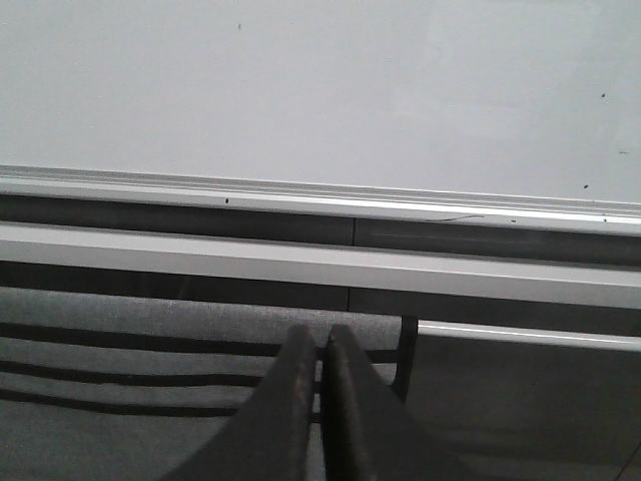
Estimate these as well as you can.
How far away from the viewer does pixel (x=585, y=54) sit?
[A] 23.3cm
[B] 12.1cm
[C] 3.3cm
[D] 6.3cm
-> A
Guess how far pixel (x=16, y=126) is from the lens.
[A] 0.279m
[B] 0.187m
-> A
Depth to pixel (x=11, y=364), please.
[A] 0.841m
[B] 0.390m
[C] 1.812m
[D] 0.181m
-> B
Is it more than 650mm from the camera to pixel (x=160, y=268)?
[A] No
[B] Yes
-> A
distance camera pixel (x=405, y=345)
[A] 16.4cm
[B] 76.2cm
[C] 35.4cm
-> C
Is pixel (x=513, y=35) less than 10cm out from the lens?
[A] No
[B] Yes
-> A
